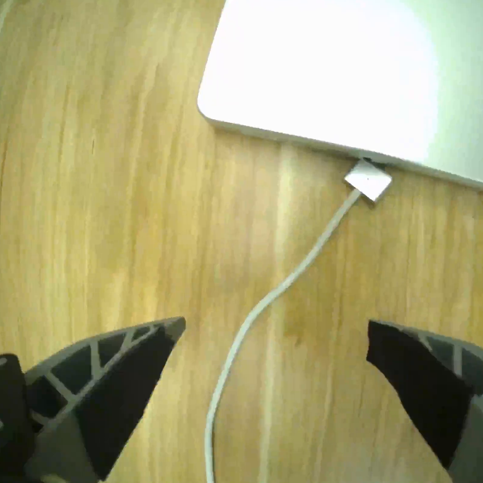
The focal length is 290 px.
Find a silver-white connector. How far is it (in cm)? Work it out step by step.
Location: (365, 177)
Opposite edges: (353, 167), (384, 191)
Span in pixels = √((384 − 353)² + (191 − 167)²) = 39 px
Real span ≈ 1.6 cm
Distance = focal length × real span / span in pixels = 290 × 1.6 / 39 = 11.9 cm
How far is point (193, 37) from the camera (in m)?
0.132
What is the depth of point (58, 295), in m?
0.141
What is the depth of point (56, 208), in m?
0.139
